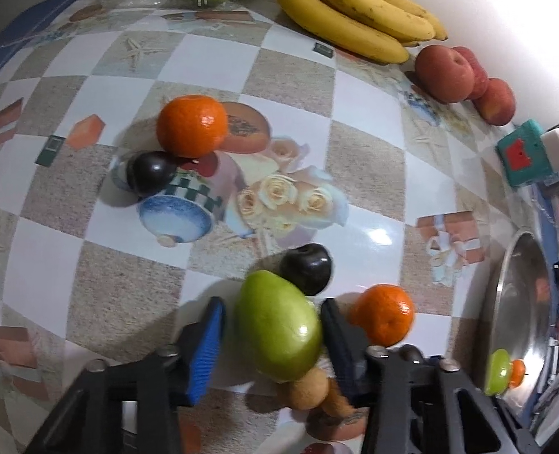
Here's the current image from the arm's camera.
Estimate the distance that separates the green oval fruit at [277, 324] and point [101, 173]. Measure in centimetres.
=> 13cm
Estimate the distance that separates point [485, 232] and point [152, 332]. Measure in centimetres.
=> 29cm
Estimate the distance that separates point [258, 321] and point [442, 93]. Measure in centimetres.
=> 29cm
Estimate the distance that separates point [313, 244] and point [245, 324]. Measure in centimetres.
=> 5cm
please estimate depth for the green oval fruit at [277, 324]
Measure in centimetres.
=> 10cm
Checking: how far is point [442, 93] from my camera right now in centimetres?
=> 21cm
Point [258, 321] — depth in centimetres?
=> 10cm
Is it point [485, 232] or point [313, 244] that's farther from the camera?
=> point [485, 232]
